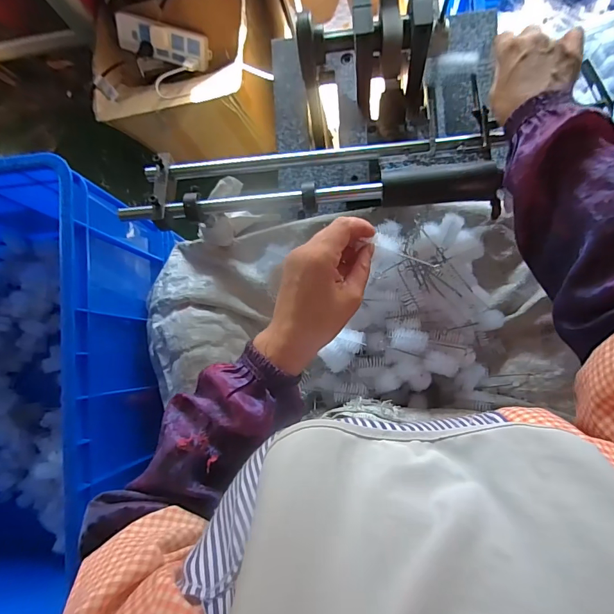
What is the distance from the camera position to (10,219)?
2.343ft

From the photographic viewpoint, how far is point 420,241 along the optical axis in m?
0.50

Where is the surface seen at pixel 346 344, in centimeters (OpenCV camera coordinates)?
(4.7, 4.5, 45.5)

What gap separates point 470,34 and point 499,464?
1.972 ft

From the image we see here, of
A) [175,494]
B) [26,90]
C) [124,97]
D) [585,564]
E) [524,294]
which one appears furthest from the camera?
[26,90]

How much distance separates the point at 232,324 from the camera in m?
0.56

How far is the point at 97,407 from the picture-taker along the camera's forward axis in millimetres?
547

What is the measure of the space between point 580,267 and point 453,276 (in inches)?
6.14

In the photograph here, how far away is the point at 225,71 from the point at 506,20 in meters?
0.61

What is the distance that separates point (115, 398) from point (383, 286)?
0.41 m

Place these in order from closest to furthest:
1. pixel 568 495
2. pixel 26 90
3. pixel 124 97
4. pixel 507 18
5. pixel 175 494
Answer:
pixel 568 495 < pixel 175 494 < pixel 507 18 < pixel 124 97 < pixel 26 90

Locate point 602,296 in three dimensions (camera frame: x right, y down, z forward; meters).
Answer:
(0.233, -0.007, 0.311)

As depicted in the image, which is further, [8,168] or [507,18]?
[507,18]

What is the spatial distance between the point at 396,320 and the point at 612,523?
331mm

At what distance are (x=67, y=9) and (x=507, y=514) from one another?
4.700 ft

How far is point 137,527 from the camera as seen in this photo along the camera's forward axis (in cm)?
29.8

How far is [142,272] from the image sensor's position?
705 mm

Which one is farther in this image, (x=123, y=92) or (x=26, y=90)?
(x=26, y=90)

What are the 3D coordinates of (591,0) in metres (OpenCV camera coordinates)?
(0.540, -0.573, 0.798)

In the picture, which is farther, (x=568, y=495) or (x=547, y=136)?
(x=547, y=136)

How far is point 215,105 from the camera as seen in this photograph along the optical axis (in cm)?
102.2

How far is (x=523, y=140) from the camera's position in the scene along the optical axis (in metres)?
0.36

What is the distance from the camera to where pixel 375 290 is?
0.49m
